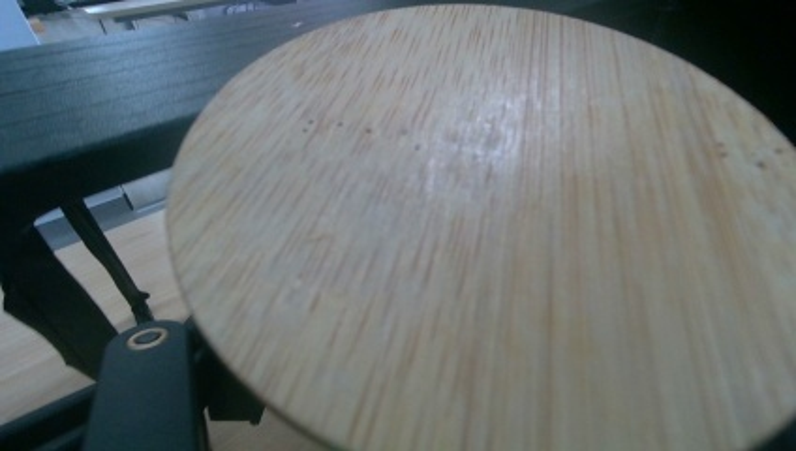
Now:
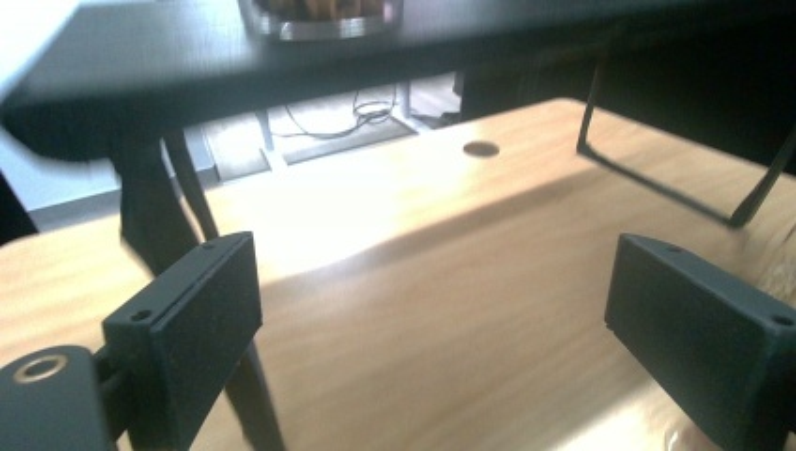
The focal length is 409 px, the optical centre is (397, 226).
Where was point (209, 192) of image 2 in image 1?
[114, 231]
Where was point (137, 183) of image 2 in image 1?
[12, 261]
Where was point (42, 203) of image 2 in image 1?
out of view
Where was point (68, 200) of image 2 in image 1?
out of view
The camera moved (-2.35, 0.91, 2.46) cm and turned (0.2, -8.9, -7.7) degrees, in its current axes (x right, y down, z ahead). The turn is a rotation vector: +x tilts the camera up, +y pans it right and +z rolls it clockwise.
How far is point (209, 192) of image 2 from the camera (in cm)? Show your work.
In image 1: (114, 231)
Lens distortion: small
With the camera's turn undone = (114, 231) rotated by (-0.2, 8.9, 7.7) degrees = (201, 201)
Parallax in y = 201 - 192 = 9 px, too small to triangulate
Estimated depth ≈ 48.2 cm
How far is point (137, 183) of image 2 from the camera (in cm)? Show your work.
In image 1: (12, 261)
Lens distortion: small
With the camera's turn undone = (12, 261) rotated by (-0.2, 8.9, 7.7) degrees = (116, 216)
Parallax in y = 216 - 183 = 33 px
Pixels from centre = 216 - 226 = -10 px
Depth = (focal length × move down - pixels from centre × move ahead) / parallax = (409 × 0.91 - (-10) × 2.46) / 33 = (372.19 - (-24.6)) / 33 = 396.79 / 33 = 12.0 cm
